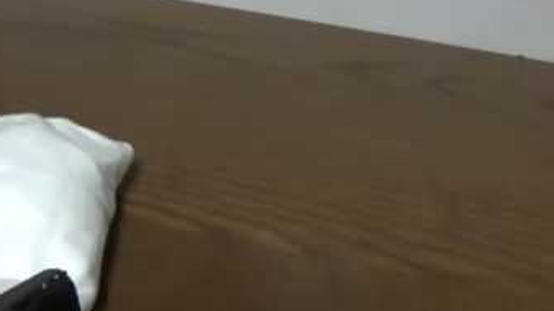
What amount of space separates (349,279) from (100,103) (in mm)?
251

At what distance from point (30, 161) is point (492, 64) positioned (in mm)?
463

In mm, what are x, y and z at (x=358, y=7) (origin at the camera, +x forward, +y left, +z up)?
(592, -94, 170)

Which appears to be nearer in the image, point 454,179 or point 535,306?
point 535,306

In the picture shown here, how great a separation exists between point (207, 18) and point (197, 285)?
36.9 cm

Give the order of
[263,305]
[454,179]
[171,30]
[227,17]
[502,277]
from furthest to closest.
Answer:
1. [227,17]
2. [171,30]
3. [454,179]
4. [502,277]
5. [263,305]

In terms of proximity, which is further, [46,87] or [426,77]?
[426,77]

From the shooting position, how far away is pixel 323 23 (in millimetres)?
613

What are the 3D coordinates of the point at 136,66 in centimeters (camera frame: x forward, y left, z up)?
(49.5, 12.7, 8.3)

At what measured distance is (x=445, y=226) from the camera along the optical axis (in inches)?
13.95

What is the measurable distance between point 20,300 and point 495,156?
0.403 meters

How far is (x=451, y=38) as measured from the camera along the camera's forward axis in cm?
58.8

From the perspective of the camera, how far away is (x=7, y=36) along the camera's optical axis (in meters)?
0.523

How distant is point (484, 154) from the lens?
0.424m

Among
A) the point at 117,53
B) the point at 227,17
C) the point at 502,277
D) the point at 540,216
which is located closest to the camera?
the point at 502,277

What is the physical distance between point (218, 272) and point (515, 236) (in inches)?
7.72

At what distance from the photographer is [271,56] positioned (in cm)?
53.2

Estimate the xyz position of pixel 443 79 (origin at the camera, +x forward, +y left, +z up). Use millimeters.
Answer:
(522, -169, 77)

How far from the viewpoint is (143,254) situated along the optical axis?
1.049 feet

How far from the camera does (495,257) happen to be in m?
0.334

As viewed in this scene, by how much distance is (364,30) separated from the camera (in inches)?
23.84

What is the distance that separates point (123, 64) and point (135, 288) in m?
0.259

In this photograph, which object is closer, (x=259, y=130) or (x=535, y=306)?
(x=535, y=306)
